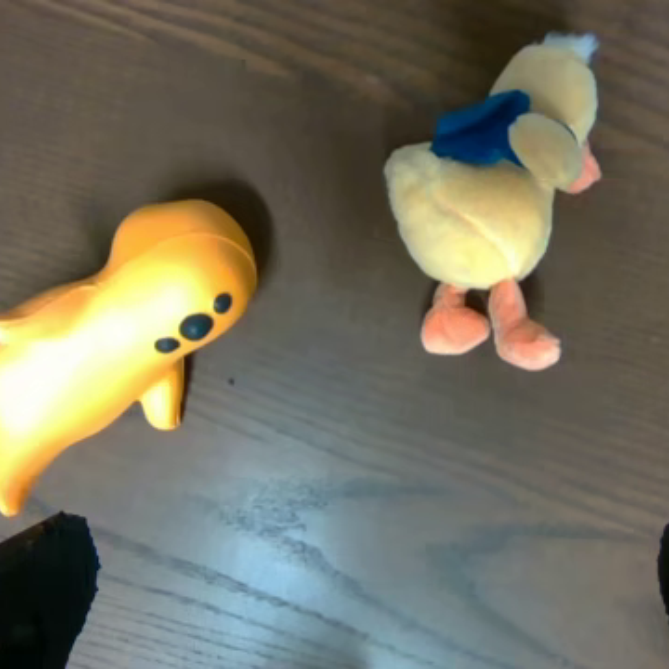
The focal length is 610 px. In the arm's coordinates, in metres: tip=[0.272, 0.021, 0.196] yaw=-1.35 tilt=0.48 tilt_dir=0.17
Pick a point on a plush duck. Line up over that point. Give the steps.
Plush duck: at (474, 179)
Going straight down, the gripper lands at: (357, 411)
Gap right in the image: about 0.045 m
Gap up in the image: about 0.100 m
Image right, in the arm's axes = (cos(yaw), sin(yaw)) = (cos(-1.35), sin(-1.35)) = (0.219, -0.976)
Image up, in the arm's axes = (-sin(yaw), cos(yaw)) = (0.976, 0.219)
Move = gap right * image right + gap up * image up = 0.045 * (0.219, -0.976) + 0.100 * (0.976, 0.219) = (0.107, -0.022) m
Goal = tip + move = (0.272, 0.021) + (0.107, -0.022) = (0.379, -0.001) m
Length of the move = sqrt(0.107^2 + (-0.022)^2) = 0.109 m
Lined up before the move (within 0.02 m)? 0.109 >= 0.02, so no
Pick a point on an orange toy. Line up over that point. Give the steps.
Orange toy: at (82, 352)
Going straight down, the gripper lands at: (357, 411)
Gap right in the image: about -0.110 m
Gap up in the image: about 0.029 m
Image right, in the arm's axes = (cos(yaw), sin(yaw)) = (cos(-1.35), sin(-1.35)) = (0.219, -0.976)
Image up, in the arm's axes = (-sin(yaw), cos(yaw)) = (0.976, 0.219)
Move = gap right * image right + gap up * image up = -0.110 * (0.219, -0.976) + 0.029 * (0.976, 0.219) = (0.004, 0.114) m
Goal = tip + move = (0.272, 0.021) + (0.004, 0.114) = (0.276, 0.135) m
Length of the move = sqrt(0.004^2 + 0.114^2) = 0.114 m
Lined up before the move (within 0.02 m)? 0.114 >= 0.02, so no
